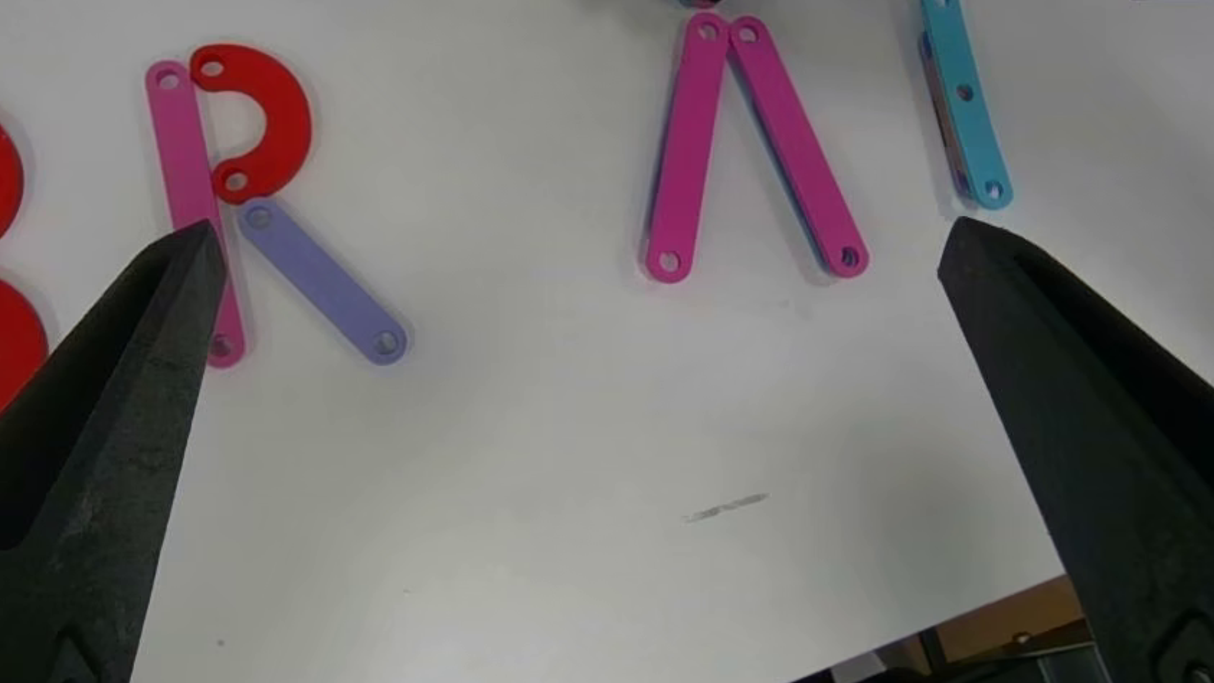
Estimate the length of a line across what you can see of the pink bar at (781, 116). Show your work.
Real span ≈ 13.2 cm
Opposite edges: (737, 19), (853, 275)
Apparent span = √((853 − 737)² + (275 − 19)²) = 281 px
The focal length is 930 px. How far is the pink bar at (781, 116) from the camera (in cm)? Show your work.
Depth = focal length × real span / apparent span = 930 × 13.2 / 281 = 43.7 cm
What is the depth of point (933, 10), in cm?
46.1
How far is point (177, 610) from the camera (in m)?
0.34
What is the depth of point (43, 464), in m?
0.08
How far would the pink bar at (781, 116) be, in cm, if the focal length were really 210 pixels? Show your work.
Depth = focal length × real span / apparent span = 210 × 13.2 / 281 = 9.9 cm
